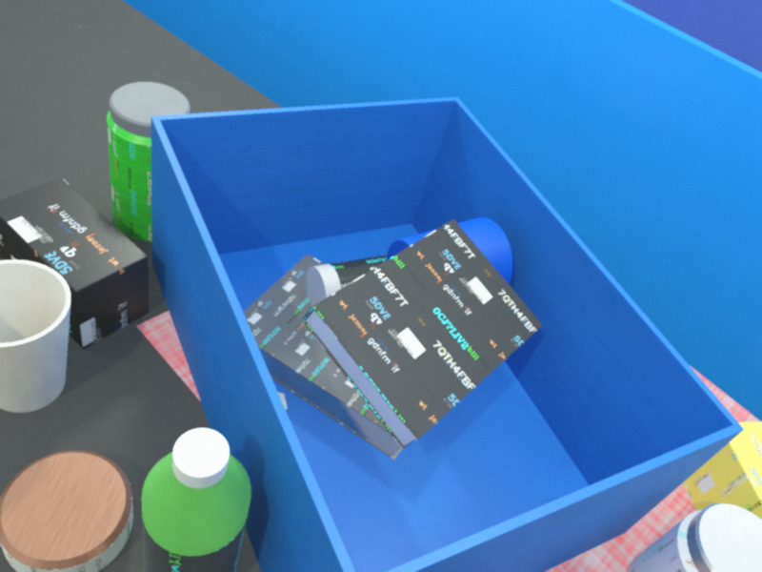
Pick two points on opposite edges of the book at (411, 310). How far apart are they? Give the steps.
Real span ~ 11.7 cm
Edge pixels: (377, 266), (473, 388)
Span in the image = sqrt((473 - 377)**2 + (388 - 266)**2) = 155 px
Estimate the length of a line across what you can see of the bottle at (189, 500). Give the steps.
Real span ~ 6.1 cm
Edge pixels: (142, 500), (250, 500)
Span in the image = 250 - 142 = 108 px
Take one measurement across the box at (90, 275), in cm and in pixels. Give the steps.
Real span ~ 14.4 cm
Edge pixels: (16, 194), (132, 321)
Span in the image = sqrt((132 - 16)**2 + (321 - 194)**2) = 172 px
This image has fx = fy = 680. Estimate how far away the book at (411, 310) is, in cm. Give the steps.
Distance from the camera = focal length * real span / span in the image = 680 * 11.7 / 155 = 51.3 cm
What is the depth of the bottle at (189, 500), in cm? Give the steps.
Distance from the camera = focal length * real span / span in the image = 680 * 6.1 / 108 = 38.4 cm
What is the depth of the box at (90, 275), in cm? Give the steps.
Distance from the camera = focal length * real span / span in the image = 680 * 14.4 / 172 = 56.9 cm
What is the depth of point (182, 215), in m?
0.52
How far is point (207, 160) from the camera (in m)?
0.60
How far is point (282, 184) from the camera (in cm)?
66.2
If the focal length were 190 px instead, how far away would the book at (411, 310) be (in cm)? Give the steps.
Distance from the camera = focal length * real span / span in the image = 190 * 11.7 / 155 = 14.3 cm
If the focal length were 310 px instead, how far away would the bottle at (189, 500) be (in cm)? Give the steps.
Distance from the camera = focal length * real span / span in the image = 310 * 6.1 / 108 = 17.5 cm
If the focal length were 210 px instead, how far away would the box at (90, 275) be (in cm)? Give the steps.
Distance from the camera = focal length * real span / span in the image = 210 * 14.4 / 172 = 17.6 cm
